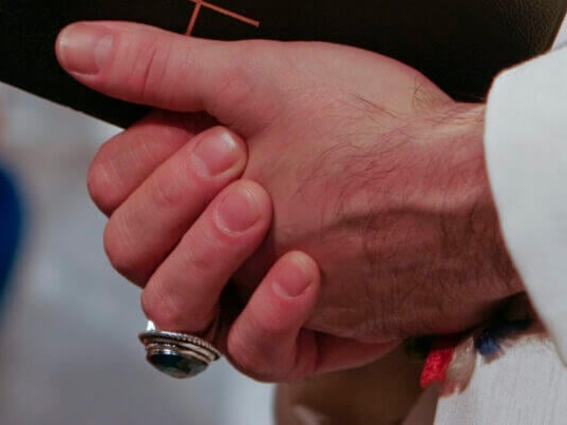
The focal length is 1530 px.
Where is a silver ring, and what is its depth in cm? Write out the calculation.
Position in the image: (177, 351)
Edges: (138, 337), (218, 360)
Size in the image = √((218 - 138)² + (360 - 337)²) = 83 px
Actual size ≈ 2.5 cm
Depth = focal length × actual size / size in the image = 1530 × 2.5 / 83 = 46.1 cm
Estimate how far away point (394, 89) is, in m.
0.43
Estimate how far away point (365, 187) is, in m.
0.42
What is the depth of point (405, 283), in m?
0.42
